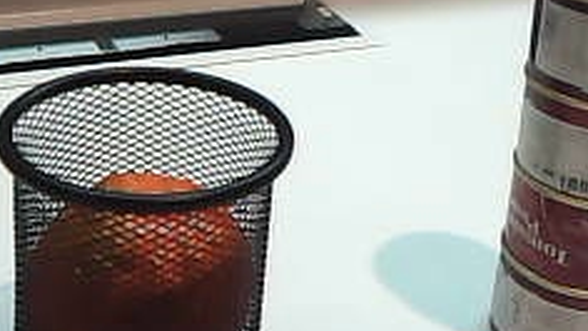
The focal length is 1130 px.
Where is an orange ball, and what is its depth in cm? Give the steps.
Pixel: (138, 297)
Edge pixels: (26, 306), (247, 306)
Size in the image = 247 - 26 = 221 px
Real size ≈ 6.7 cm
Depth = focal length · real size / size in the image = 1130 · 6.7 / 221 = 34.3 cm
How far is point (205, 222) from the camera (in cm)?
32.8
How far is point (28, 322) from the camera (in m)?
0.347
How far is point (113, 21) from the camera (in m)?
0.679
